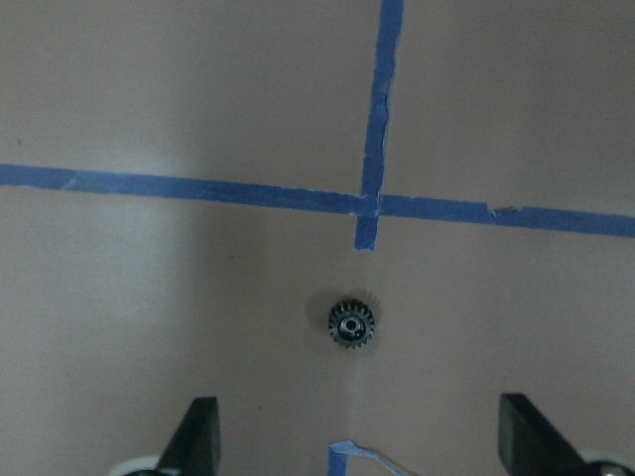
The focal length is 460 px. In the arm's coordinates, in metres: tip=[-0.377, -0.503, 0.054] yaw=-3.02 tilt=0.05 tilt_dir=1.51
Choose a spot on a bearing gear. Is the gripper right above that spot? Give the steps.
Bearing gear: at (351, 322)
Going straight down, the gripper lands at: (348, 339)
Gap right in the picture ≈ 0.002 m
Gap up in the picture ≈ 0.007 m
Picture right, in the arm's axes = (cos(yaw), sin(yaw)) = (cos(-3.02), sin(-3.02)) = (-0.993, -0.121)
Picture up, in the arm's axes = (-sin(yaw), cos(yaw)) = (0.121, -0.993)
Move = gap right × picture right + gap up × picture up = 0.002 × (-0.993, -0.121) + 0.007 × (0.121, -0.993) = (-0.001, -0.007) m
Target = tip + move = (-0.377, -0.503) + (-0.001, -0.007) = (-0.378, -0.510) m
Length of the move = √((-0.001)² + (-0.007)²) = 0.007 m
Lined up (within 0.02 m)? 0.007 < 0.02, so yes
